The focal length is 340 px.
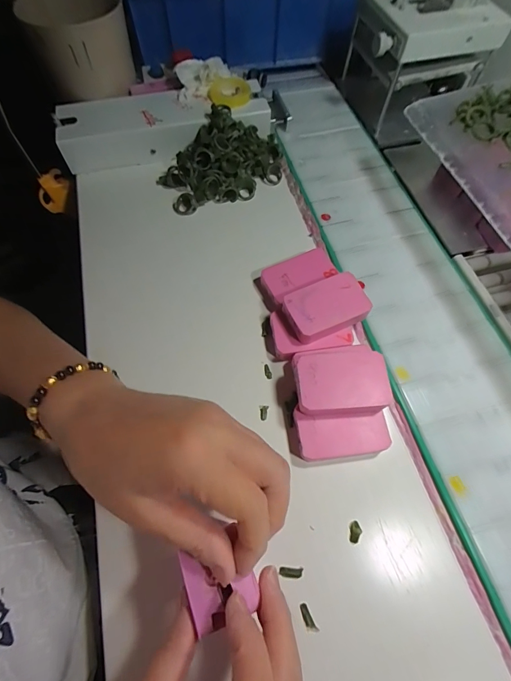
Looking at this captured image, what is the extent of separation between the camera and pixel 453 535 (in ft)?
0.853

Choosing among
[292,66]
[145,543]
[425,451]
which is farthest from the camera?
[292,66]

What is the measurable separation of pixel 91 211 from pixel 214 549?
1.560 feet

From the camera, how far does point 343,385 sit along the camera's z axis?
271 mm

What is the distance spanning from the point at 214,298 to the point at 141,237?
197 millimetres

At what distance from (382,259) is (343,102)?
0.939 ft

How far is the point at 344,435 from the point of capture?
0.273 m

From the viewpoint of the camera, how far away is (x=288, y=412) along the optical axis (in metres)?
0.296

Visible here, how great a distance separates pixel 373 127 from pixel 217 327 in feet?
1.529

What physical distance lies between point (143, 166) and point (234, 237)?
0.179m

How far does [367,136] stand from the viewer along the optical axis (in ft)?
1.473

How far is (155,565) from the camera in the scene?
0.806 feet

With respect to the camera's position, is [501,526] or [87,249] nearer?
[501,526]

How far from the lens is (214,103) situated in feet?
1.278

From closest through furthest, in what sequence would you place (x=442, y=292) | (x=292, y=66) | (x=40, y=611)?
(x=40, y=611), (x=442, y=292), (x=292, y=66)

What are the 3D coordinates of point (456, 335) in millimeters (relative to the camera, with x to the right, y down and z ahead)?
(189, -6, 323)

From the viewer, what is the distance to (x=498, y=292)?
0.353 m

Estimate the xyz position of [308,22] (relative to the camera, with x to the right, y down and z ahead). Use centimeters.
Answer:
(7.8, -46.7, 49.2)

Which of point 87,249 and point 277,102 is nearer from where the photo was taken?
point 277,102

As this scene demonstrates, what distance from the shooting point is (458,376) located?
307 mm

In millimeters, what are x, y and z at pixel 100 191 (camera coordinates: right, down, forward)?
(-206, -199, 444)

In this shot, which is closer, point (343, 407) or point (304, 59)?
point (343, 407)

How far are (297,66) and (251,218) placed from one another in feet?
0.835
